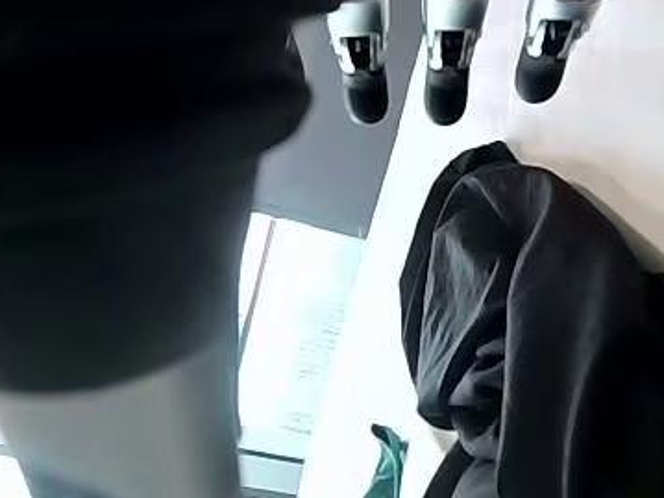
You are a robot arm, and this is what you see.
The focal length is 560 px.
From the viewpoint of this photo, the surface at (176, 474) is 7.7 centimetres away.
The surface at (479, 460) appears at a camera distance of 29.3 centimetres.
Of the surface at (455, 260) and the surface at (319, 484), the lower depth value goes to the surface at (455, 260).
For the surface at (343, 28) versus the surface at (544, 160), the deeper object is the surface at (544, 160).
